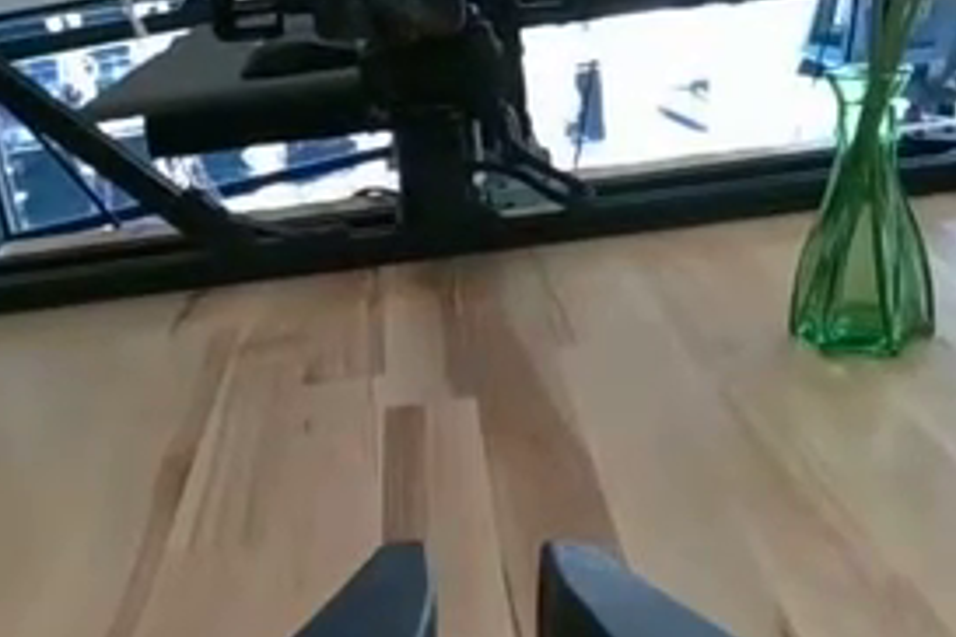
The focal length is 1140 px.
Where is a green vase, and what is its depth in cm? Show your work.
Location: (863, 306)
Edges: (863, 68), (863, 355)
Apparent span = 355 - 68 = 287 px
Real span: about 13.1 cm
Distance from the camera = focal length * real span / apparent span = 1140 * 13.1 / 287 = 52.0 cm
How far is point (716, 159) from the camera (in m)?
0.808
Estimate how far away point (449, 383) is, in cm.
56.8
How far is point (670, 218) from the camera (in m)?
0.749
